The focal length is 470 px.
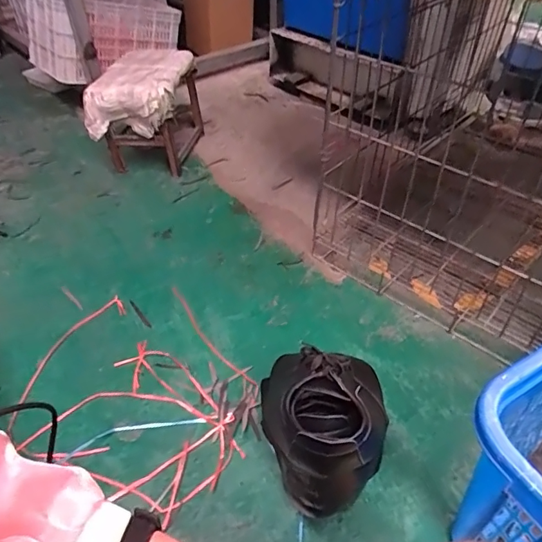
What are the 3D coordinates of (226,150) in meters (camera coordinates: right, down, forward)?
(-0.146, -0.400, 1.571)

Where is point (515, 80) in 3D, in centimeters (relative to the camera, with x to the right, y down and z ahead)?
(88.1, -68.4, 170.5)

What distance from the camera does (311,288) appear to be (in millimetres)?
1169

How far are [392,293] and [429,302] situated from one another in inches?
3.31

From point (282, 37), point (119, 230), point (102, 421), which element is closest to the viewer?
point (102, 421)

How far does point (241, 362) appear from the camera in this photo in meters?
1.00

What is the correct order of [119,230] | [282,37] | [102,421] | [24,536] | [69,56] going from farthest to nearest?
[282,37], [69,56], [119,230], [102,421], [24,536]

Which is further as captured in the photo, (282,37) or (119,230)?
(282,37)

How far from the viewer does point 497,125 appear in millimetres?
1641

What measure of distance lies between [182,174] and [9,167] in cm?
57.5

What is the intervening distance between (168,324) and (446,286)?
2.133 ft

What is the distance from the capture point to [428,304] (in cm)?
110.1

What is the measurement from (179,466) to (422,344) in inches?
22.37

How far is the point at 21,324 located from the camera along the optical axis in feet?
3.55

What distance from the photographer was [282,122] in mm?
1692

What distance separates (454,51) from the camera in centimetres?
130.0

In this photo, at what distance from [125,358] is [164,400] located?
137 mm

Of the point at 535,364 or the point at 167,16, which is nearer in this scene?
the point at 535,364

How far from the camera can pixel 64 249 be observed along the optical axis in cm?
122.3

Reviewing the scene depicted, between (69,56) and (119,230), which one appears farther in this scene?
(69,56)

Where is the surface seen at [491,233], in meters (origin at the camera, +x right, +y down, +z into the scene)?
(0.556, -0.093, 1.196)

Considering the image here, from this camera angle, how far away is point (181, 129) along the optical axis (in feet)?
5.21
